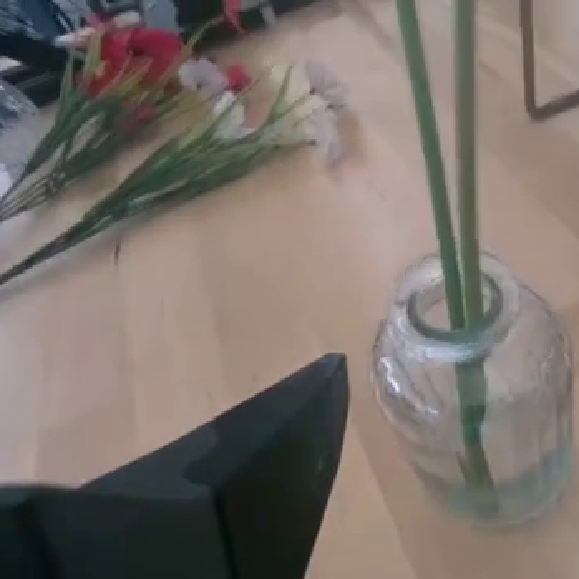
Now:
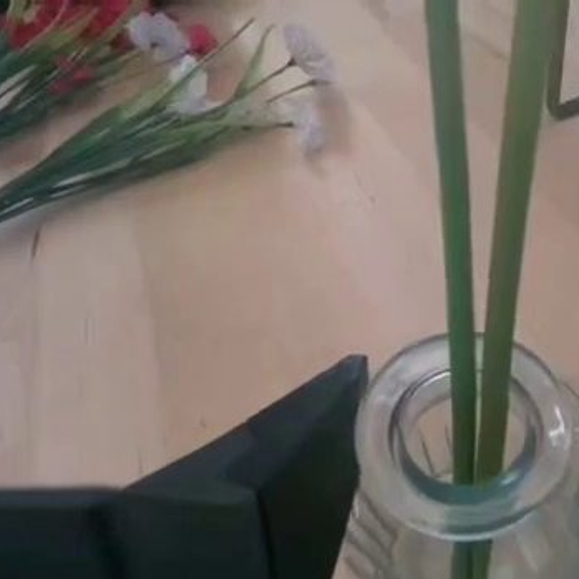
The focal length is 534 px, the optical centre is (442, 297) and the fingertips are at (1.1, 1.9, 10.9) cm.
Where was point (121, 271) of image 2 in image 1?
[186, 268]
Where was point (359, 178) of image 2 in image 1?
[371, 182]
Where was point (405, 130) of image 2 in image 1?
[404, 139]
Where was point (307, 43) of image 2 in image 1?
[324, 74]
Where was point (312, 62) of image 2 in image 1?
[329, 89]
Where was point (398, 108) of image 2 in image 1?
[400, 122]
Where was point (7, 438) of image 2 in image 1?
[111, 396]
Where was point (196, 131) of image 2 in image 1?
[238, 153]
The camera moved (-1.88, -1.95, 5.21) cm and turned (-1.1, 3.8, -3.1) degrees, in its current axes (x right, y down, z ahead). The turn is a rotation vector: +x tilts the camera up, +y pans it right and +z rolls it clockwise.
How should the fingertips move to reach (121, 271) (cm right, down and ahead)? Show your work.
Same point in image 1: (186, 268)
Lens distortion: small
Without the rotation = (186, 268) rotated by (1.1, -3.8, 3.1) degrees = (143, 241)
Parallax in y = 241 - 271 = -30 px
Pixels from centre = 241 - 297 = -56 px
Depth = (focal length × move down - pixels from centre × move ahead) / parallax = (534 × (-1.95) - (-56) × 5.21) / (-30) = (-1041.3 - (-291.76)) / (-30) = -749.54 / (-30) = 25.0 cm
Right of the camera ≈ -15.2 cm
Down from the camera ≈ -1.3 cm
Offset = (right, down, depth) - fingertips = (-15.2, -1.3, 25.0) - (1.1, 1.9, 10.9) = (-16.3, -3.2, 14.1) cm
Is that point where the fingertips would close? no
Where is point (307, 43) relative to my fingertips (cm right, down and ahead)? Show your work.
Same point in image 1: (324, 74)
Lens distortion: small
Without the rotation = (324, 74) rotated by (1.1, -3.8, 3.1) degrees = (298, 51)
Parallax in x = 298 - 307 = -9 px, too small to triangulate
Depth ≈ 30.2 cm
Right of the camera ≈ -7.7 cm
Down from the camera ≈ -14.5 cm
Offset = (right, down, depth) - fingertips = (-7.7, -14.5, 30.2) - (1.1, 1.9, 10.9) = (-8.8, -16.4, 19.3) cm
Is that point where the fingertips would close? no
